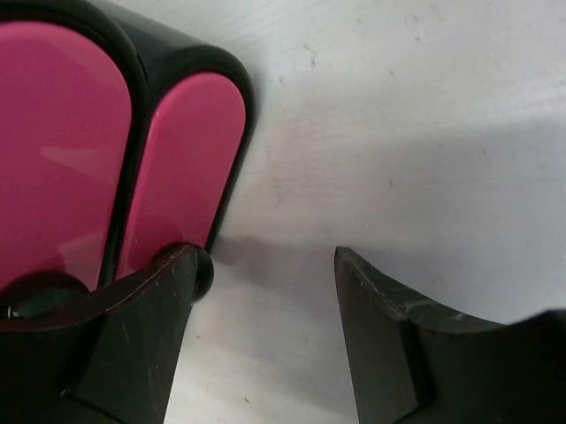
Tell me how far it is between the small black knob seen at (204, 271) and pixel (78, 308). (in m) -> 0.086 m
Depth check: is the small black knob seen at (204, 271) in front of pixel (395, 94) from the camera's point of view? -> no
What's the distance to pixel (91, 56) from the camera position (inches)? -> 3.8 in
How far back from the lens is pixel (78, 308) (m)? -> 0.081 m
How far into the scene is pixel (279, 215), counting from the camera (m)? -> 0.169 m
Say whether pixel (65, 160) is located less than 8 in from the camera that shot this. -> yes
